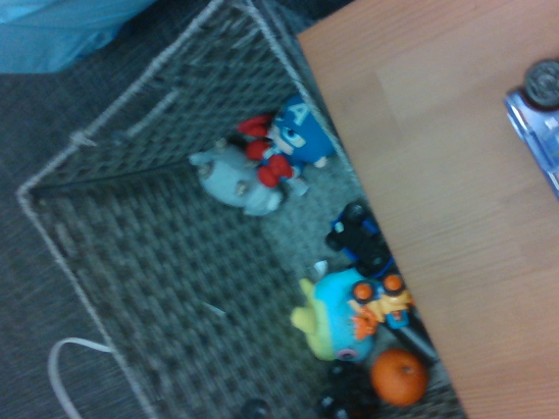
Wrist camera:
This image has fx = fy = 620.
Query: What distance is the spot at pixel (342, 305) from the camera at? Reply in plain English.
Result: From where the picture was taken, the spot at pixel (342, 305) is about 81.3 cm away.
Query: Can you tell me whether the spot at pixel (557, 16) or the spot at pixel (269, 204) is closer to the camera? Reply in plain English.
Result: Comparing how far the spot at pixel (557, 16) and the spot at pixel (269, 204) are from the camera, the nearer is the spot at pixel (557, 16).
Query: What's the camera depth reading for the spot at pixel (532, 294)? Reply in plain English.
Result: The camera sees the spot at pixel (532, 294) at a depth of 31.9 cm.
Query: Please report the distance between the lens and the spot at pixel (525, 62). Reply in plain English.
Result: The spot at pixel (525, 62) has a depth from the camera of 30.6 cm.
